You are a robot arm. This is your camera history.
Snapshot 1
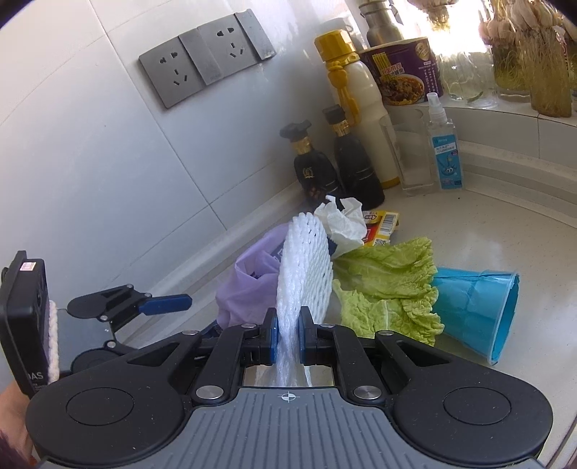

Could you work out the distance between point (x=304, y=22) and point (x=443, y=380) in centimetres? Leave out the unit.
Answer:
47.8
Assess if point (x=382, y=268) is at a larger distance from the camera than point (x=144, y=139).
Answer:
Nope.
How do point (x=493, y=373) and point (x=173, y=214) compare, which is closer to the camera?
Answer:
point (x=493, y=373)
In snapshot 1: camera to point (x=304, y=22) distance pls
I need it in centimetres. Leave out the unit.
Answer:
31.7
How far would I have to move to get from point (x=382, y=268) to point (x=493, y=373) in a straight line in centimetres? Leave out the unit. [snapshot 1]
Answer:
20.3
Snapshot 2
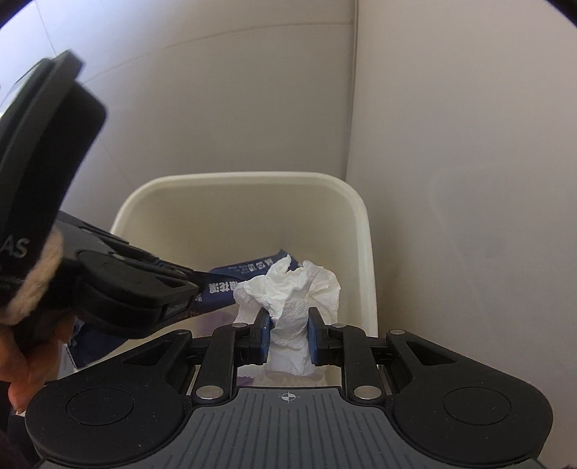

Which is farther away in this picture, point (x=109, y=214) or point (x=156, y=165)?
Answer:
point (x=109, y=214)
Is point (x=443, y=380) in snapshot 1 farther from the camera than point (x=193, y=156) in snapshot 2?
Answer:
Nope.
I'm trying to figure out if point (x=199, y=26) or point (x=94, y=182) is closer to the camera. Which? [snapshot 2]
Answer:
point (x=199, y=26)
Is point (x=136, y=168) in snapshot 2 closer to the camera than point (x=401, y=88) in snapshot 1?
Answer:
Nope.
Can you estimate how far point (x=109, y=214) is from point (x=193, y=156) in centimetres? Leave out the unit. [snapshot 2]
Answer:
31.1
